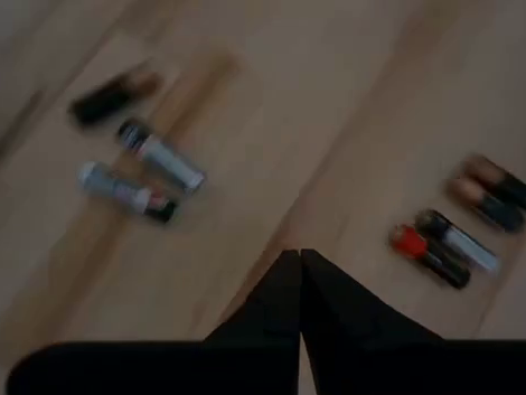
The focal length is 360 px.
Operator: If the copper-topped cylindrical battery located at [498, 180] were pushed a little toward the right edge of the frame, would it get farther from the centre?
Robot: yes
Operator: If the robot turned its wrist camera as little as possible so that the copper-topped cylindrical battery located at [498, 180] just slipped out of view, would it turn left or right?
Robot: left
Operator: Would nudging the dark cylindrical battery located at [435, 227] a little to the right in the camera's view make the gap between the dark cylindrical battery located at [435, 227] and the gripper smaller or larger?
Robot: larger
